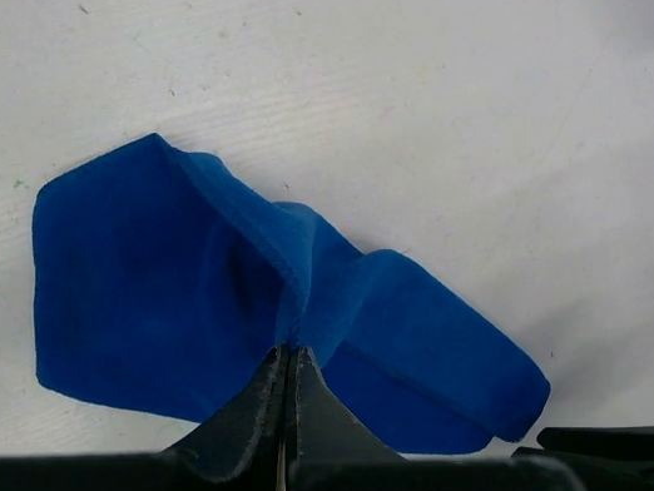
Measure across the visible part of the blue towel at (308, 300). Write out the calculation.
Physical span: about 27.7 cm
Opposite edges: (34, 253), (504, 335)
Apparent span = sqrt((504 - 34)^2 + (335 - 253)^2) = 477 px
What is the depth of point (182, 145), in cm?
25.2
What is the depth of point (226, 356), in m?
0.254
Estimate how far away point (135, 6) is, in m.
0.238
